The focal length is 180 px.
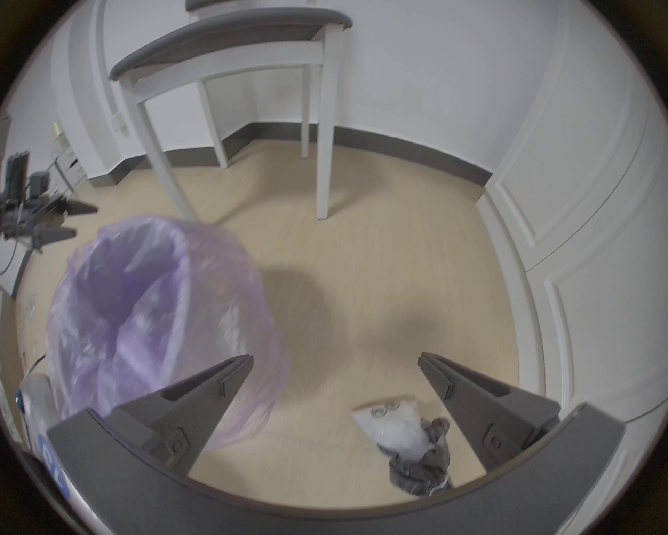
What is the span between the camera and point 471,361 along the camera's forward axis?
0.30 meters

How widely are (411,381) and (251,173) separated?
0.77m

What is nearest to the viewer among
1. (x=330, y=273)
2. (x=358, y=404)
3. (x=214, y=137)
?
(x=358, y=404)

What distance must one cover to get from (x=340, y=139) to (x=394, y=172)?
29.1 centimetres

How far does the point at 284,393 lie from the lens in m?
0.26

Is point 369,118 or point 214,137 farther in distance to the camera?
point 369,118

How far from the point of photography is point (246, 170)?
1.928 ft

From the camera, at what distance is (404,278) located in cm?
40.0

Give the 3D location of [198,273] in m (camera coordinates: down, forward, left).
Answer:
(0.005, 0.123, 0.108)

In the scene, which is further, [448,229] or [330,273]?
[448,229]

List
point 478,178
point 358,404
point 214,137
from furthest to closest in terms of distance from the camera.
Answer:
point 478,178
point 214,137
point 358,404

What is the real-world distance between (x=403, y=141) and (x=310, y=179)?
47.0 centimetres

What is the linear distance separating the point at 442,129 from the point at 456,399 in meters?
0.91

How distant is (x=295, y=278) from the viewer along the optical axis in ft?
1.24

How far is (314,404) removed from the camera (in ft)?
0.85

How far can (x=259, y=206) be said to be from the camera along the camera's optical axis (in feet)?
1.60

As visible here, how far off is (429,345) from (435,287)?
14.0cm

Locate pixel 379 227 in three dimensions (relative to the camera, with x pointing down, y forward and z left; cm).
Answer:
(-10.9, 47.7, -12.5)

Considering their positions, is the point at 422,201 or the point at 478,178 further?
the point at 478,178

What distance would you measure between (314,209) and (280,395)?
1.480 feet

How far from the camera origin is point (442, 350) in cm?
31.7

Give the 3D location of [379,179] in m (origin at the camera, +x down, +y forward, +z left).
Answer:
(-0.320, 0.606, -0.168)

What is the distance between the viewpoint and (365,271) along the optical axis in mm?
402
